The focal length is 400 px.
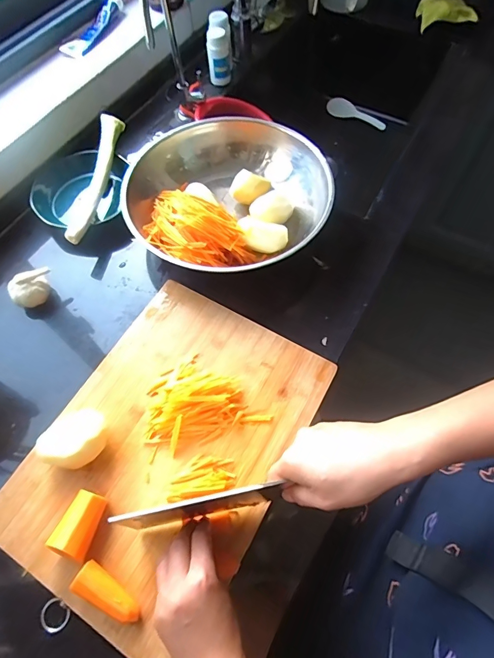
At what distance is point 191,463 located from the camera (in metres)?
0.46

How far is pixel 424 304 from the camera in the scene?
1.63m

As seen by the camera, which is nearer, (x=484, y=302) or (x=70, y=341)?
(x=70, y=341)

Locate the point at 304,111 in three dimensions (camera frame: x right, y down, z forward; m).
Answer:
(0.159, -0.606, 1.109)

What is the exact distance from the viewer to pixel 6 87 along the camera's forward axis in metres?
0.68

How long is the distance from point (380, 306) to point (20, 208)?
142.2 cm

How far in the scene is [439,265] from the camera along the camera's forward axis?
1.50 metres

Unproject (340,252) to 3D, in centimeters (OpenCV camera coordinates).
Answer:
(14.4, -11.7, 61.0)

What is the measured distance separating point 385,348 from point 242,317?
1.42 metres

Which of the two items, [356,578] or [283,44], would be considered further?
[283,44]

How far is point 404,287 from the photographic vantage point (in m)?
1.63

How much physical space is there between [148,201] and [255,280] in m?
0.22

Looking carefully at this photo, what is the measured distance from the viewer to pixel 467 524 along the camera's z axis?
39.7 centimetres

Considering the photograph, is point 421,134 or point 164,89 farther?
point 421,134

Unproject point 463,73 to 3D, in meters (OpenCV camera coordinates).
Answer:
(0.517, -0.610, 0.948)

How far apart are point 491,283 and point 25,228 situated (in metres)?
1.51

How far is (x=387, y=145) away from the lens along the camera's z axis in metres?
1.10

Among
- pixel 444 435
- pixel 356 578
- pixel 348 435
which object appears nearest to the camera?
pixel 444 435

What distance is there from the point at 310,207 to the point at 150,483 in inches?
19.31

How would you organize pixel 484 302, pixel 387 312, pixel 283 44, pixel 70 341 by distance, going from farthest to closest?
pixel 387 312 → pixel 484 302 → pixel 283 44 → pixel 70 341

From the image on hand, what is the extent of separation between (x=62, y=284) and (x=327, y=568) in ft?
1.84

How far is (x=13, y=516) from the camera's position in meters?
0.44

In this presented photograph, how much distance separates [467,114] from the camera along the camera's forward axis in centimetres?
101.8
